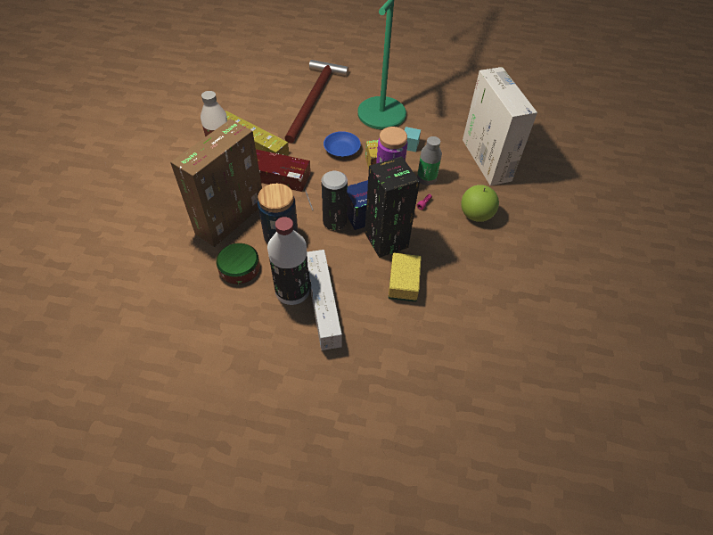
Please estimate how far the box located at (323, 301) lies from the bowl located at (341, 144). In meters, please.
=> Approx. 0.500 m.
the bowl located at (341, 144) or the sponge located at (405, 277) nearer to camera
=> The sponge.
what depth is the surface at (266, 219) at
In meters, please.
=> Approx. 1.046 m.
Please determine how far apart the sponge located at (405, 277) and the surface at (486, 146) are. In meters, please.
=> Approx. 0.415 m.
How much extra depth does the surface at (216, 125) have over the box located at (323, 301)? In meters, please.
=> Approx. 0.183 m.
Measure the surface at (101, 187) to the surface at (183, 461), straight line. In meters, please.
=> Approx. 0.686 m.
